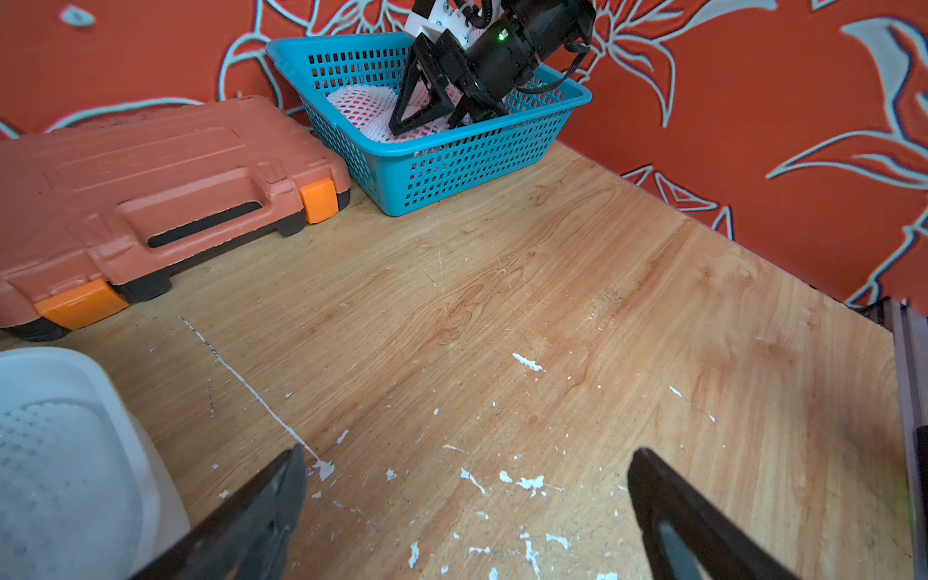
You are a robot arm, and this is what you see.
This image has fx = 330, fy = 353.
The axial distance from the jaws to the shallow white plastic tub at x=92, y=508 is 20 mm.
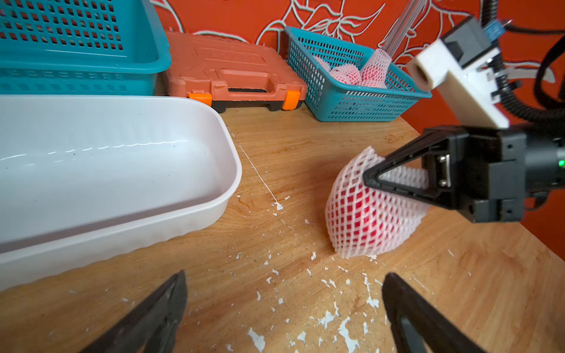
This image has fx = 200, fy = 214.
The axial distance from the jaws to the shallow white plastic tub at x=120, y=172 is 149 mm.
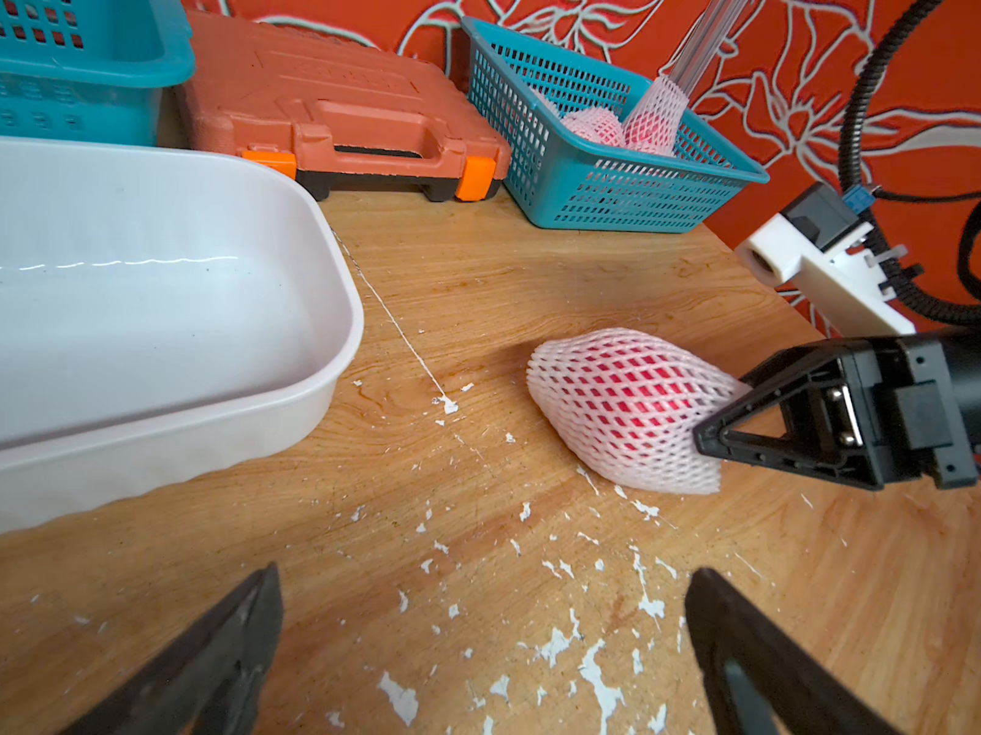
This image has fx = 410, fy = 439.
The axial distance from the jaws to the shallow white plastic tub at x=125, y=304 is 150 mm.
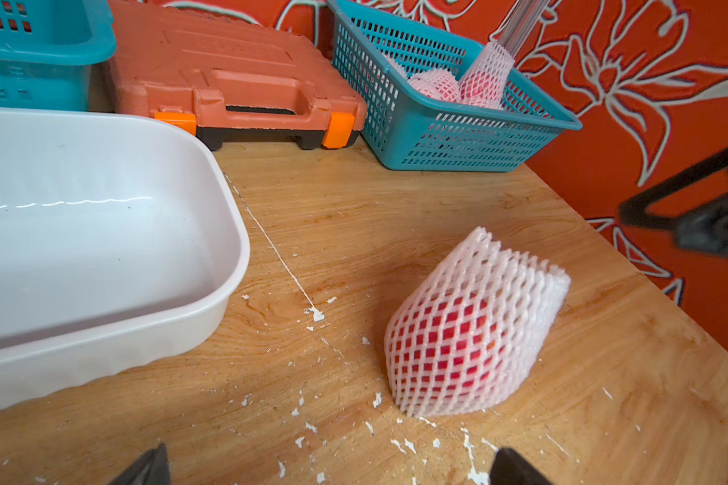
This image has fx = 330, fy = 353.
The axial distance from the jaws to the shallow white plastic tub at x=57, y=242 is 149 mm.
